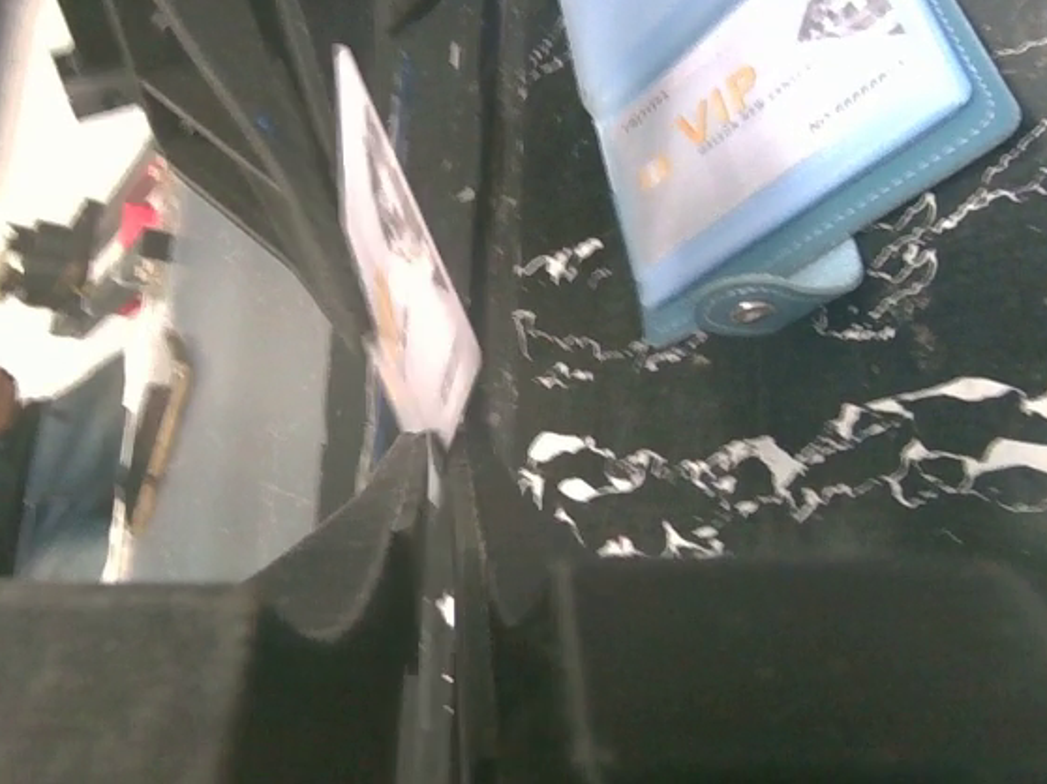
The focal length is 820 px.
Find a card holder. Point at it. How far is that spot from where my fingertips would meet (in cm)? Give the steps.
Where the fingertips would meet: pixel (439, 450), depth ≈ 14.9 cm
Card holder: pixel (794, 89), depth ≈ 20.4 cm
Forward = object depth − fingertip depth = 20.4 − 14.9 = 5.5 cm
Right of the fingertips ≈ 8.9 cm
Down from the fingertips ≈ -8.4 cm
Distance = √(forward² + right² + down²) = √(5.5² + 8.9² + (-8.4)²) = 13.4 cm
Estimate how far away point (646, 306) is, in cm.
23.5
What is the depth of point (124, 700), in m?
0.035
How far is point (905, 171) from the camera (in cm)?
17.9
